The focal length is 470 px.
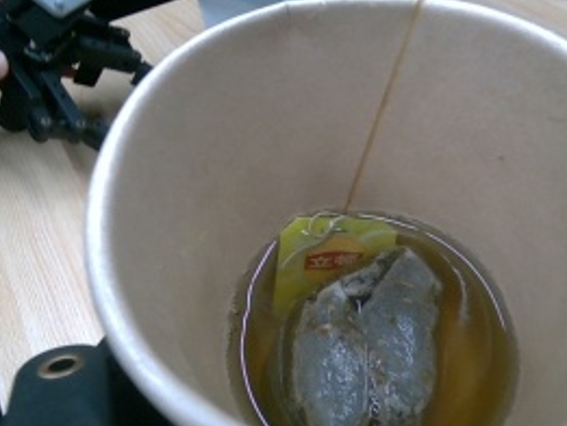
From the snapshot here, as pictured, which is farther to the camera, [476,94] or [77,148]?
[77,148]

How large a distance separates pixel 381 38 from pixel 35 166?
353 millimetres

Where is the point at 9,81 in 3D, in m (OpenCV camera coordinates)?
(-0.193, -0.093, 0.351)

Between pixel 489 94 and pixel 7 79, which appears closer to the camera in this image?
pixel 489 94

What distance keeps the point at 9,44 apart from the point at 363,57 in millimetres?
319

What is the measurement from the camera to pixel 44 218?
34.1 centimetres

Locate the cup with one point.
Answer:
(218,188)

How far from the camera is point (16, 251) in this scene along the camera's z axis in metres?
0.323

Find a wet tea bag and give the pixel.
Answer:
(363,351)

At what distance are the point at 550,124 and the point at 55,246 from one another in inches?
12.22

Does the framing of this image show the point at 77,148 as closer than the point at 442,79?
No

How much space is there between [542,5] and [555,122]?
48.8 centimetres

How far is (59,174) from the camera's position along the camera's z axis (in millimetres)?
372

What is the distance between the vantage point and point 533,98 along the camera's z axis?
0.294ft

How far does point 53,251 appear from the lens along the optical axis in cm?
32.0

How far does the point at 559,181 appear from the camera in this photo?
9.0 cm

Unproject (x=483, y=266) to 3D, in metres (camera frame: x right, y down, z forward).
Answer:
(0.055, 0.015, 0.126)

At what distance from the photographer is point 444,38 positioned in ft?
0.310

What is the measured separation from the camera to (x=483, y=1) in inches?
19.56
